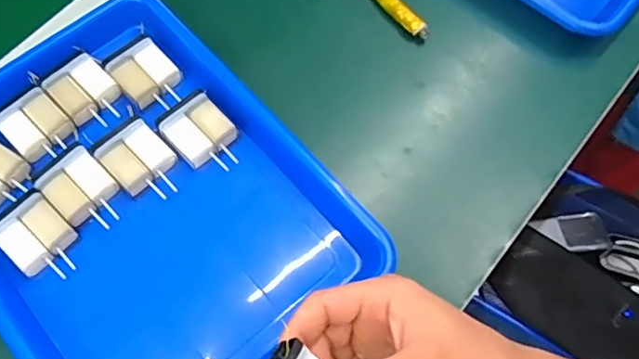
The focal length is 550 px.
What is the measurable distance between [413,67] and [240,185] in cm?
19.9

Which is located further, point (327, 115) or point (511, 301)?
point (511, 301)

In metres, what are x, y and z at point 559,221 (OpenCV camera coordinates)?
(0.307, 0.056, 0.749)

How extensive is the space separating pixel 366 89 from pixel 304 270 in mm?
177

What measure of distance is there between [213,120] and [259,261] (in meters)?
0.118

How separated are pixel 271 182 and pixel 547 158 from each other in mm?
225

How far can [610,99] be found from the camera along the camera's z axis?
51.6 cm

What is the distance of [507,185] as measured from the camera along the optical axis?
1.504ft

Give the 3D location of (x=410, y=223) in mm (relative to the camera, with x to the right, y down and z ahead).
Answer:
(71, 36, 446)

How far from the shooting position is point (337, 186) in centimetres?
41.0

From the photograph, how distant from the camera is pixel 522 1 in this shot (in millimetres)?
537

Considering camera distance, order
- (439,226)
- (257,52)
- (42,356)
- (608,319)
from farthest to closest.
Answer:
(608,319), (257,52), (439,226), (42,356)

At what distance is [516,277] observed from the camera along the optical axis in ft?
2.409

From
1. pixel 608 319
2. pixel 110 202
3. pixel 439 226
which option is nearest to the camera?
pixel 110 202

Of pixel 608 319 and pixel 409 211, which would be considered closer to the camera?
pixel 409 211

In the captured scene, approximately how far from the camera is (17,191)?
39.6 cm

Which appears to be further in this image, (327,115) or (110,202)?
(327,115)

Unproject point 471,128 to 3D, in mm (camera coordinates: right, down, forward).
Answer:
(126, -43, 485)

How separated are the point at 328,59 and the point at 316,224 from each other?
165 millimetres

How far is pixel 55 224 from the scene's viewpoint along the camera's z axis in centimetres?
38.2

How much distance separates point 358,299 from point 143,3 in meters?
0.319

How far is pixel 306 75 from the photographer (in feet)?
1.642

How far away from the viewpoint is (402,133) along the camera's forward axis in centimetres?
47.8
